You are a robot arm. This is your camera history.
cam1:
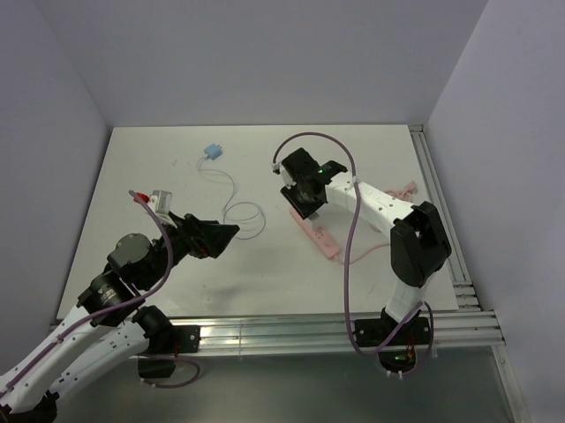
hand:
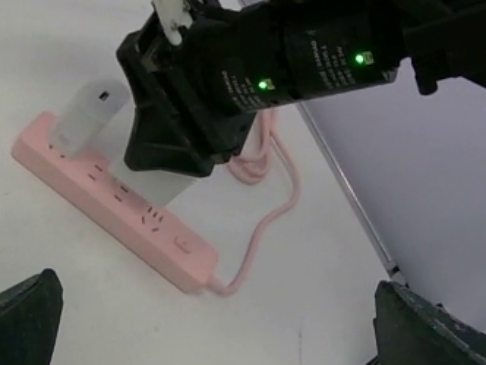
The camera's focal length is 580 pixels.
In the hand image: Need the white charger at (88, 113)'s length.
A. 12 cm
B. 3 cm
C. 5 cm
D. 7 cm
D
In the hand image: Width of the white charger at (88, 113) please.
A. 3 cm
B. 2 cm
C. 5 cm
A
